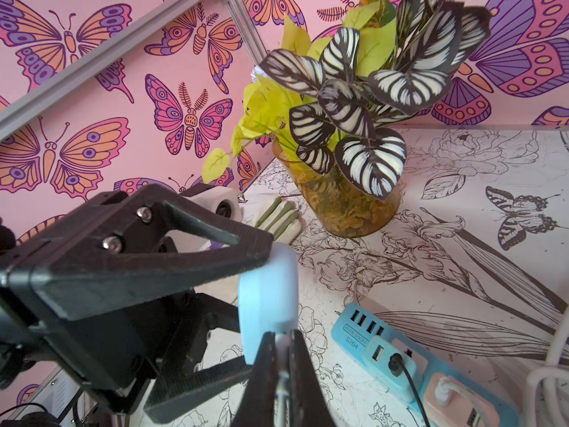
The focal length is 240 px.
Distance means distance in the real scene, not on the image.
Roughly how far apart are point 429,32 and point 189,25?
0.574 m

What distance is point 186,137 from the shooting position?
60.9 centimetres

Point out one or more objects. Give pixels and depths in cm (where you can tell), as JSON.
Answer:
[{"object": "pale blue headset case", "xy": [270, 291], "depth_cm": 10.1}, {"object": "power strip", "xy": [348, 332], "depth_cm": 27.8}, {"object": "vase plant", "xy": [348, 111], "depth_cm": 17.6}, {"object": "black cable", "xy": [411, 386]}, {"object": "blue USB adapter", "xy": [383, 353], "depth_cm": 21.0}]

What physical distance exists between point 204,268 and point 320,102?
125mm

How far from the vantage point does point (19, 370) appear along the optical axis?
4.54 inches

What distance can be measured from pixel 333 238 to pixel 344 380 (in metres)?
0.192

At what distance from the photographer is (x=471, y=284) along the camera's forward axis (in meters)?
0.279

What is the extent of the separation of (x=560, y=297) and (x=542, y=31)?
12.46 inches

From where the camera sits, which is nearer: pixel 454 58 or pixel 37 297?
pixel 37 297

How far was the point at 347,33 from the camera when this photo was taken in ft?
0.739

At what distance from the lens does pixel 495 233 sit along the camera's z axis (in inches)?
11.77

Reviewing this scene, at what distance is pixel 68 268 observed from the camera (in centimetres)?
8.1

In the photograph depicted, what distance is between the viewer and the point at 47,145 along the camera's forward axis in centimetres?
45.7

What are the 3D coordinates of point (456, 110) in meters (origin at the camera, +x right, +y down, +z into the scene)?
(0.320, -0.179, 0.447)

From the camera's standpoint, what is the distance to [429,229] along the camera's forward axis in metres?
0.342

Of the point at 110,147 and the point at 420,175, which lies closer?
the point at 420,175

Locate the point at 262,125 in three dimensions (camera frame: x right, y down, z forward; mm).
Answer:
(-26, -95, 276)

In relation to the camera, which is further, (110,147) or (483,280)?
(110,147)
